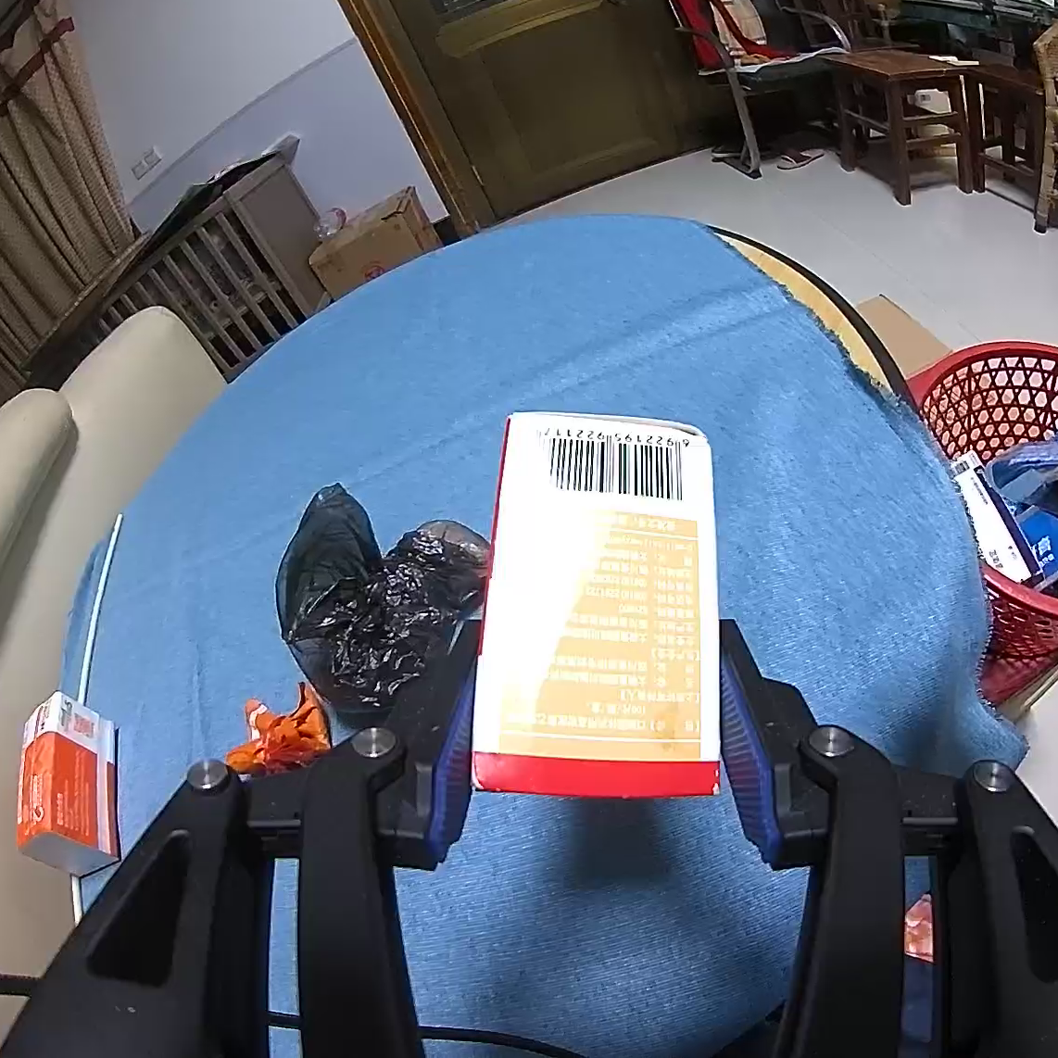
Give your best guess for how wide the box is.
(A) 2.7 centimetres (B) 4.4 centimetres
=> (B)
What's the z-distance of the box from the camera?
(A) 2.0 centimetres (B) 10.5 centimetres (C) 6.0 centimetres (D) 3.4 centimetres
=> (B)
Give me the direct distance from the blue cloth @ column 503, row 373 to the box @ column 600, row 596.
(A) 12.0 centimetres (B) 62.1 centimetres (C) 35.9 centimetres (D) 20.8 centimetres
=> (C)
